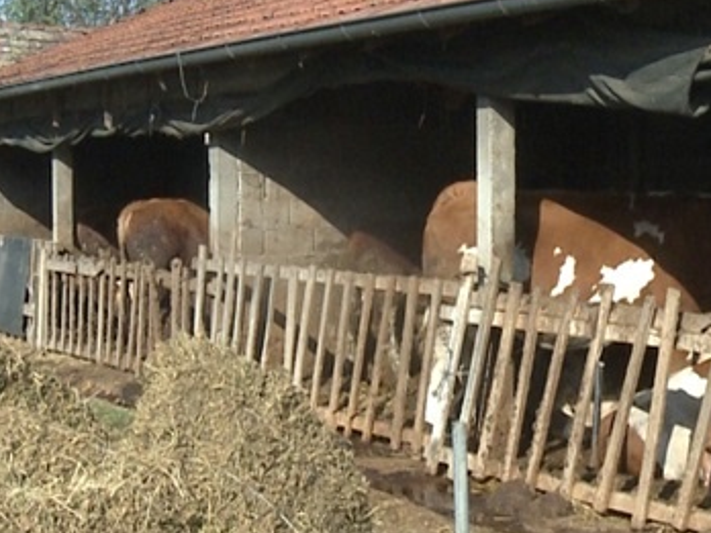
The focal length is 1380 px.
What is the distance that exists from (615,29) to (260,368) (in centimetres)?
434

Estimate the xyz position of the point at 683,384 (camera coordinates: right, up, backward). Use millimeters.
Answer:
(1782, -644, -7450)

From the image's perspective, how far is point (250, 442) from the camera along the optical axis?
3619mm

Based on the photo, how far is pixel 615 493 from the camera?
23.8 ft

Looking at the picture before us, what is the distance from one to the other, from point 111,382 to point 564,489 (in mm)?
5593

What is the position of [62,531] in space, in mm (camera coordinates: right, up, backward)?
(-658, -597, -3130)

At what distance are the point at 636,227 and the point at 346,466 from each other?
5736 millimetres

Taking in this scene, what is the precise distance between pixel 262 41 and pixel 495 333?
2766mm

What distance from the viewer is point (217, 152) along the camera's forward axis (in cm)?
1151

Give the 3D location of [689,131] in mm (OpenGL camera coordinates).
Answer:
(2912, 1175, -11957)

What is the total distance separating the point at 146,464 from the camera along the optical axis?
11.2 ft

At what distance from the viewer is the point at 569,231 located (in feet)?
30.2

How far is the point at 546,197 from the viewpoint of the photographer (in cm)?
950

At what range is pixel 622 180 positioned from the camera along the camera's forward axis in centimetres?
1249

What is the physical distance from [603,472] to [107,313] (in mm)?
6828

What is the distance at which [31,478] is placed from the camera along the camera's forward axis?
3631 millimetres

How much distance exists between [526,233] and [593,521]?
8.90 ft

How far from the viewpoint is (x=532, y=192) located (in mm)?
9652

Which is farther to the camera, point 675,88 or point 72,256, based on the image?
point 72,256

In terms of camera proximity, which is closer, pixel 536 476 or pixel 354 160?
pixel 536 476

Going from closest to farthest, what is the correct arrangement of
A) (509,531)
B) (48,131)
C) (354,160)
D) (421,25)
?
(509,531), (421,25), (354,160), (48,131)

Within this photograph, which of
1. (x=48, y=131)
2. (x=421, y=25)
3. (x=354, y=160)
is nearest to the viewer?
(x=421, y=25)
